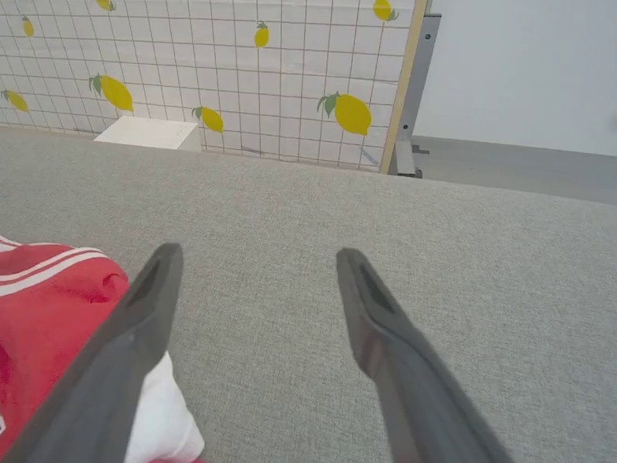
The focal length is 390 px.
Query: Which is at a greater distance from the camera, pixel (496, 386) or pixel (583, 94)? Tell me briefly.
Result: Checking pixel (496, 386) against pixel (583, 94), the farther from the camera turns out to be pixel (583, 94).
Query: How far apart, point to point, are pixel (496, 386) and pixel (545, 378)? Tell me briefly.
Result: The Euclidean distance from pixel (496, 386) to pixel (545, 378) measures 3.1 centimetres.
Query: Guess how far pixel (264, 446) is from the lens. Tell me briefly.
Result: The distance from the camera to pixel (264, 446) is 20.6 centimetres.
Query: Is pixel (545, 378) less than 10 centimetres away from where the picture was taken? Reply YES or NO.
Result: NO
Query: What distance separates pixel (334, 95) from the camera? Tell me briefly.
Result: The range from the camera to pixel (334, 95) is 85.8 centimetres.
